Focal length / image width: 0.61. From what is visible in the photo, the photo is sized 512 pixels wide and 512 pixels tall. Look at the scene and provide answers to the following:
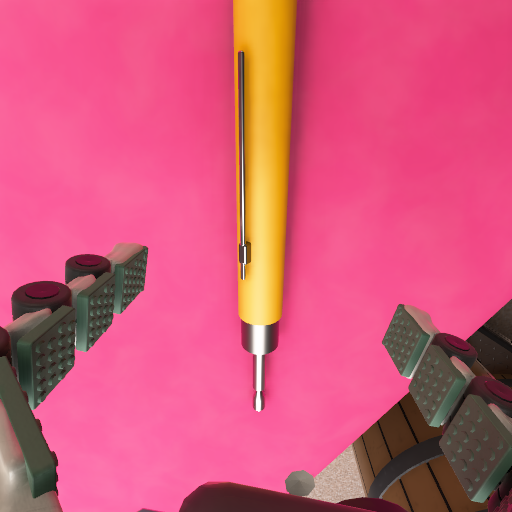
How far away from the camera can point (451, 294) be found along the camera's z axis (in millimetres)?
258

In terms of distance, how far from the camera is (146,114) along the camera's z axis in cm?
21.9

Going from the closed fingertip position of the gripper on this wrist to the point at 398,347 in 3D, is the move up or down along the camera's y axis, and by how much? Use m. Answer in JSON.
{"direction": "down", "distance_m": 0.021}

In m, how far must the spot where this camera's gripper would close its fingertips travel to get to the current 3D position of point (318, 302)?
0.13

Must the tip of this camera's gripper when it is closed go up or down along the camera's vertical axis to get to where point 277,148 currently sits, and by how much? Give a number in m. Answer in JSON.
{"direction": "up", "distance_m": 0.085}

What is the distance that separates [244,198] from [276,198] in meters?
0.02

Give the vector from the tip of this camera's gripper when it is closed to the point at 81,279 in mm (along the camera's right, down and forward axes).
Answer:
(-65, -11, -41)

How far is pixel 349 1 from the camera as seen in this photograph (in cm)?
19.1

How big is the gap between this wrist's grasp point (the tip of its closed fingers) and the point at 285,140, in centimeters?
10.4

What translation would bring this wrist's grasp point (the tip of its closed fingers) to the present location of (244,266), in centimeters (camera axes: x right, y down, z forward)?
(-1.4, -1.1, 7.4)

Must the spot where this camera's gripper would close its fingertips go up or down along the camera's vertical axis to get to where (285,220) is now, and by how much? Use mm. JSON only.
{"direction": "up", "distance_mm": 43}

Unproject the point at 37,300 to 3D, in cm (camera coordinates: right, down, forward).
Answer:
(-6.1, 1.3, 9.0)

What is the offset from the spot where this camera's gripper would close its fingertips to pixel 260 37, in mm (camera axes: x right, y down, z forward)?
(-4, -136, 23)

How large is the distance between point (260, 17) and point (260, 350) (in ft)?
0.72

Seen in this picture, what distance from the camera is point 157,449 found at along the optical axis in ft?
1.12

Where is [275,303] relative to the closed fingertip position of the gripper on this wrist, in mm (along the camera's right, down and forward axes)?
(8, 17, 93)

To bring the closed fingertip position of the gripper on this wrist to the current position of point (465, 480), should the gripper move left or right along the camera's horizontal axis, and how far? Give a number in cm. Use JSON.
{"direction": "right", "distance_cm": 5.3}

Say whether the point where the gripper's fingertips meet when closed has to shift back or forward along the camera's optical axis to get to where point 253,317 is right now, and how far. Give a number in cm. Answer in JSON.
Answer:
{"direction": "forward", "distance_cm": 9.5}

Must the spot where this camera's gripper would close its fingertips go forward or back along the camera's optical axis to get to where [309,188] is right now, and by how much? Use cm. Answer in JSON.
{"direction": "forward", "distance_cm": 8.4}
